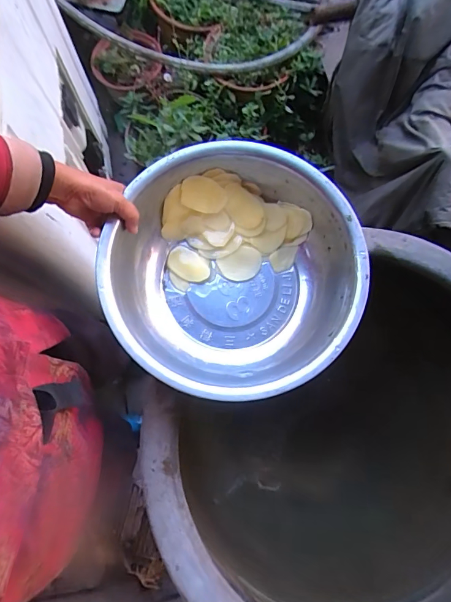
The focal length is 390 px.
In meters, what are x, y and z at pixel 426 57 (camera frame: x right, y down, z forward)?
(0.449, -0.544, 0.878)

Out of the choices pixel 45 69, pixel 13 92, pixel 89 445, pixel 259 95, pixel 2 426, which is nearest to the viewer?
pixel 2 426

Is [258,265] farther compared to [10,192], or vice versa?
[258,265]

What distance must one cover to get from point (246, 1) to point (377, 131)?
2.112 feet

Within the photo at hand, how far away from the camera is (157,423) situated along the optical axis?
1.833 feet

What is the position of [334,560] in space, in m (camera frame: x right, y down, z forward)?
(0.238, 0.565, 0.856)

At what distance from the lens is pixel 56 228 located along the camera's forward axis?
0.74 meters

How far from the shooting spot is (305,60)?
1.18 m

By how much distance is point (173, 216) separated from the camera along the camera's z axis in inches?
23.13

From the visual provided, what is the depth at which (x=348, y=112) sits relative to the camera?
1116 millimetres

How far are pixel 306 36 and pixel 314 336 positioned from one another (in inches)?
42.75

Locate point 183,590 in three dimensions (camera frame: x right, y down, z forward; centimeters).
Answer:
(-5.3, 36.6, 49.7)

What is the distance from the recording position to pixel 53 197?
1.544 ft

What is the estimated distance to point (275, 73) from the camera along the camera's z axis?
1.19 metres

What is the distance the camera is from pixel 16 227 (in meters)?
0.63

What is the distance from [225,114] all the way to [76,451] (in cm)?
113.3

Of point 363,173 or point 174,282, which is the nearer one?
point 174,282

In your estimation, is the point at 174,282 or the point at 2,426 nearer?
the point at 2,426

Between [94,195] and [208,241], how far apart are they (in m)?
0.19

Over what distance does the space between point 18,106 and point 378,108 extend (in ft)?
2.78

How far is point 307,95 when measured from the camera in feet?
3.98

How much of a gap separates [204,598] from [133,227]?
48.4cm

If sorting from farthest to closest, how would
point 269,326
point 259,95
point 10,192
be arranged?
point 259,95, point 269,326, point 10,192
